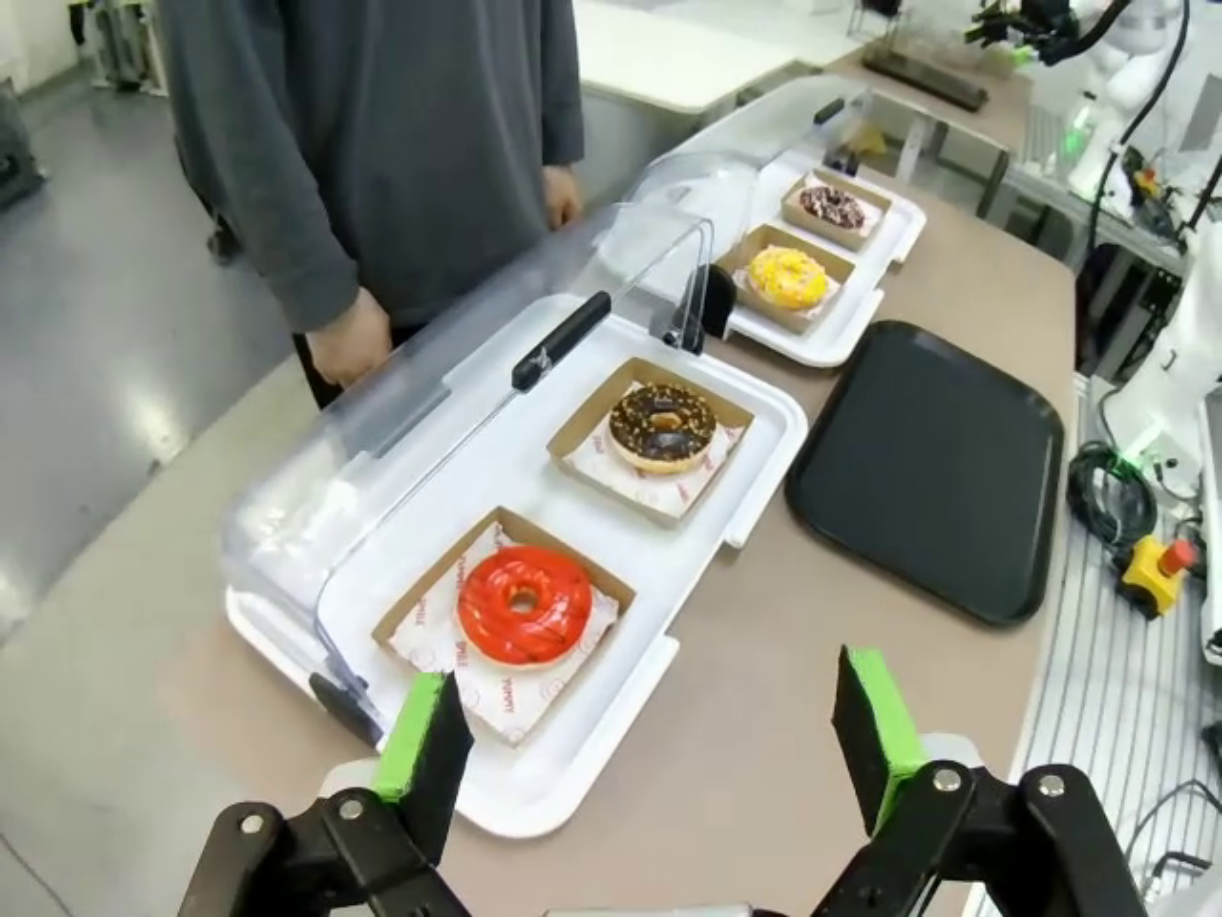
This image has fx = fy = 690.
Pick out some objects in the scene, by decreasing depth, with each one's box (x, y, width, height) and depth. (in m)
1. black tray: [861, 48, 128, 65]; 1.392 m
2. cardboard food tray: [781, 168, 111, 84]; 0.861 m
3. chocolate donut: [800, 185, 65, 46]; 0.857 m
4. cardboard food tray: [716, 224, 139, 110]; 0.812 m
5. yellow frosted donut: [747, 246, 82, 65]; 0.737 m
6. white tray: [600, 155, 326, 212]; 0.718 m
7. red emergency stop button: [1157, 539, 40, 38]; 0.643 m
8. black tray: [785, 321, 279, 306]; 0.635 m
9. clear plastic cover: [628, 76, 243, 220]; 0.613 m
10. cardboard food tray: [548, 357, 206, 170]; 0.604 m
11. chocolate donut: [609, 384, 107, 90]; 0.578 m
12. cardboard food tray: [372, 506, 264, 165]; 0.521 m
13. red frosted donut: [456, 546, 138, 119]; 0.497 m
14. white tray: [231, 296, 577, 541]; 0.421 m
15. clear plastic cover: [221, 204, 489, 488]; 0.333 m

